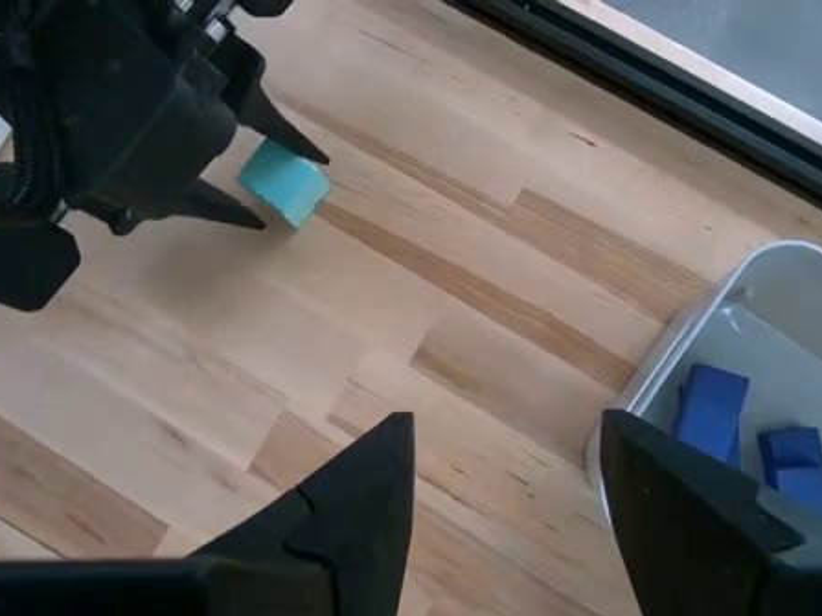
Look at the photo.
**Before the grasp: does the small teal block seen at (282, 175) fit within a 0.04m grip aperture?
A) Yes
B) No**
A)

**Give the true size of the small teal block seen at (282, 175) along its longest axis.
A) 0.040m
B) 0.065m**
A)

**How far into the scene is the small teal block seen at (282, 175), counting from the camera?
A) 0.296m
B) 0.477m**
A)

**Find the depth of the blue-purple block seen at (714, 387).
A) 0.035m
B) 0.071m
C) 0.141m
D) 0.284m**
D)

